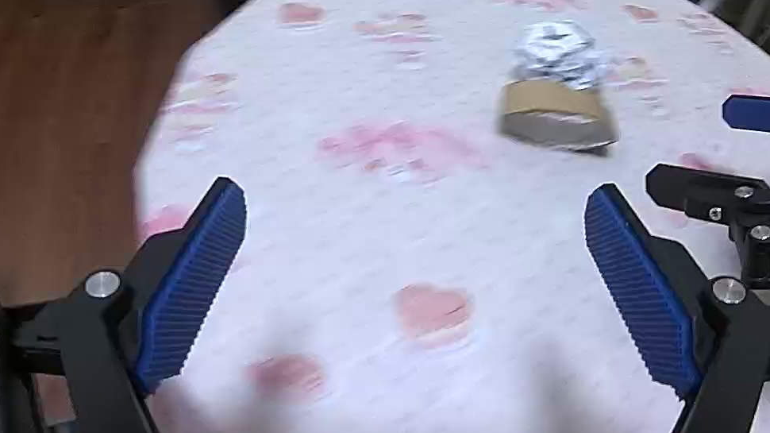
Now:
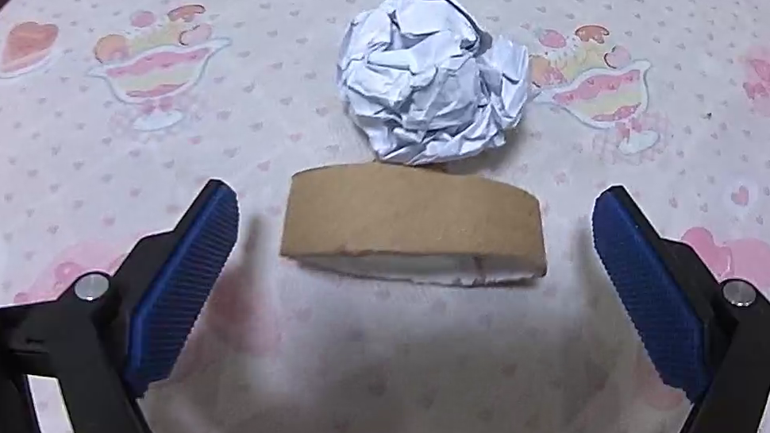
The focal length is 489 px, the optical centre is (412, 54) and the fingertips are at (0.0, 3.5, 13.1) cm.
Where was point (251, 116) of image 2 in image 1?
[465, 70]
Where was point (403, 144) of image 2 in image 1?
[552, 81]
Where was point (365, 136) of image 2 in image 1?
[532, 77]
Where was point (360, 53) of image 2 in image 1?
[530, 41]
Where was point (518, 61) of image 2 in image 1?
[603, 59]
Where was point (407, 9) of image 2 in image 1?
[552, 25]
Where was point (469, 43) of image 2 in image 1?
[586, 41]
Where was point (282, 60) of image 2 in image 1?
[477, 49]
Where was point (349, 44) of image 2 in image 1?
[523, 38]
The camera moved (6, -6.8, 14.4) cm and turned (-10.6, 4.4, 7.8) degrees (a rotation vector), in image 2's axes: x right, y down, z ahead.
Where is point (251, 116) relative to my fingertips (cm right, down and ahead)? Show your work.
Same point in image 1: (465, 70)
Lens distortion: small
With the camera's turn undone = (465, 70) rotated by (10.6, -4.4, -7.8) degrees = (423, -26)
Parallax in x = 423 - 251 = 172 px
Pixels from centre = 423 - 412 = 11 px
Depth = (focal length * move right - pixels from centre * move ahead) / parallax = (489 * 6 - 11 * 14.4) / 172 = (2934 - 158.4) / 172 = 2775.6 / 172 = 16.1 cm
Right of the camera: about -5.5 cm
Down from the camera: about 2.1 cm
Offset = (right, down, depth) - fingertips = (-5.5, 2.1, 16.1) - (0.0, 3.5, 13.1) = (-5.5, -1.4, 3.0) cm
Between the fingers? no
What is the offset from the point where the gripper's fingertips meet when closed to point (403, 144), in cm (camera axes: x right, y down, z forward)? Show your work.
Same point in image 1: (552, 81)
Lens distortion: small
With the camera's turn undone = (552, 81) rotated by (10.6, -4.4, -7.8) degrees = (510, -26)
Parallax in y = -26 - 144 = -170 px
Pixels from centre = -26 - 54 = -80 px
Depth = (focal length * move down - pixels from centre * move ahead) / parallax = (489 * (-6.8) - (-80) * 14.4) / (-170) = (-3325.2 - (-1152)) / (-170) = -2173.2 / (-170) = 12.8 cm
Right of the camera = (x - centre x) * depth / focal length = (403 - 412) * 12.8 / 489 = -0.2 cm
Down from the camera = (y - centre y) * depth / focal length = (144 - 54) * 12.8 / 489 = 2.4 cm
Offset = (right, down, depth) - fingertips = (-0.2, 2.4, 12.8) - (0.0, 3.5, 13.1) = (-0.2, -1.1, -0.3) cm
Between the fingers? maybe
